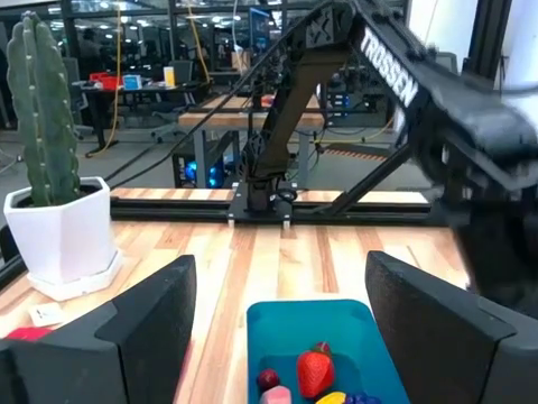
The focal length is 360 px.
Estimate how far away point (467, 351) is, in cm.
6.3
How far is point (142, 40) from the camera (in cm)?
441.1
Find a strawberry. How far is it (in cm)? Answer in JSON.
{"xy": [315, 368], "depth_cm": 35.2}
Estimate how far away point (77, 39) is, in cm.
459.4
